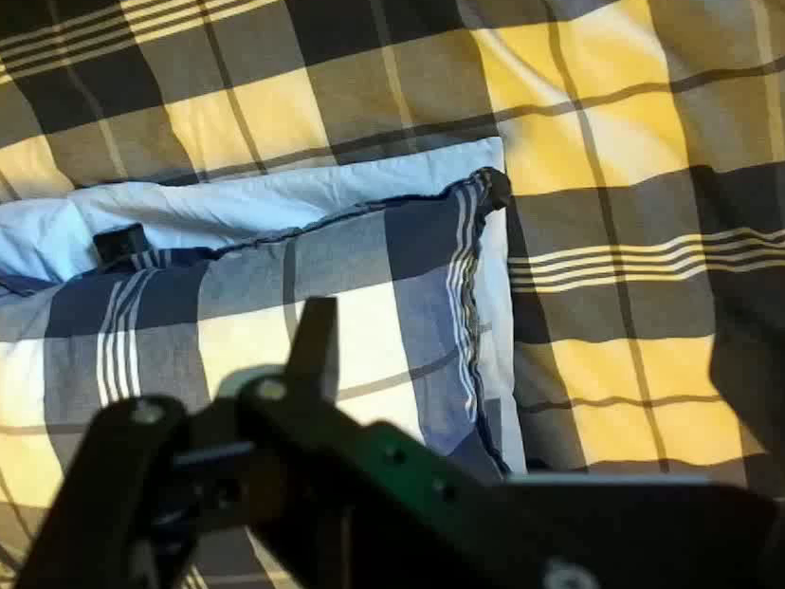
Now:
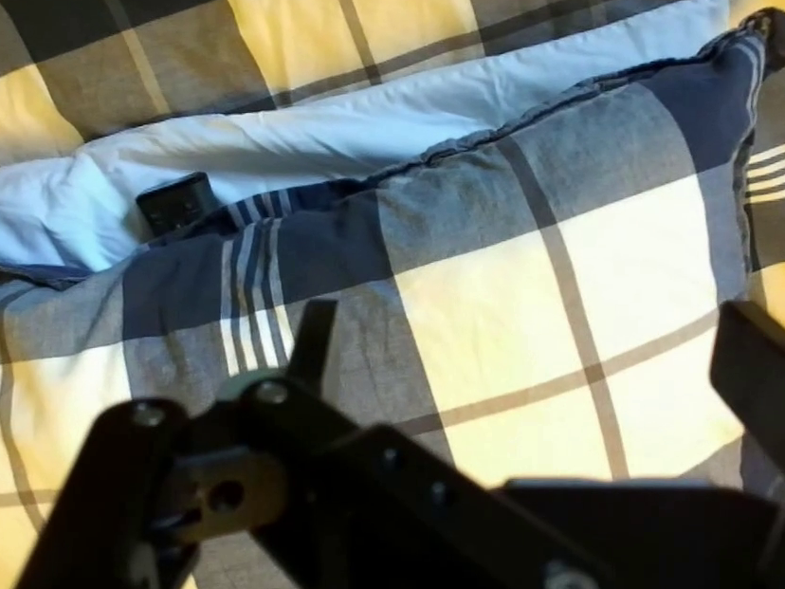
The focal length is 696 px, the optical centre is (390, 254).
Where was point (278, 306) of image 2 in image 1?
[131, 330]
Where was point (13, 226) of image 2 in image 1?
[17, 245]
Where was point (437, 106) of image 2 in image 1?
[297, 197]
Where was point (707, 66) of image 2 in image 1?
[439, 204]
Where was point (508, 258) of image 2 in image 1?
[262, 321]
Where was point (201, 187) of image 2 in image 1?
[135, 234]
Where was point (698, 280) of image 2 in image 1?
[392, 351]
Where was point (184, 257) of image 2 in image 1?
[93, 288]
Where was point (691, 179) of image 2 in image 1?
[388, 285]
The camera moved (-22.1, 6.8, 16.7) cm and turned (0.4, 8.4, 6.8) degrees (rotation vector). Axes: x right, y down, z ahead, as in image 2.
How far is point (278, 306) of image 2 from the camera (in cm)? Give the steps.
Match in image 1: (131, 330)
Lens distortion: small
Without the rotation = (131, 330) rotated by (-0.4, -8.4, -6.8) degrees = (19, 379)
Shift in x = 19 - 278 = -259 px
Pixels from centre = 19 - 390 = -371 px
Depth = (focal length × move right - pixels from centre × move ahead) / shift = (696 × (-22.1) - (-371) × 16.7) / (-259) = (-15381.6 - (-6195.7)) / (-259) = -9185.9 / (-259) = 35.5 cm
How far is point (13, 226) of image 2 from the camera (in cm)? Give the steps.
Match in image 1: (17, 245)
Lens distortion: small
Without the rotation = (17, 245) rotated by (-0.4, -8.4, -6.8) degrees = (-124, 304)
Shift in x = -124 - 13 = -137 px
Pixels from centre = -124 - 390 = -514 px
Depth = (focal length × move right - pixels from centre × move ahead) / shift = (696 × (-22.1) - (-514) × 16.7) / (-137) = (-15381.6 - (-8583.8)) / (-137) = -6797.8 / (-137) = 49.6 cm
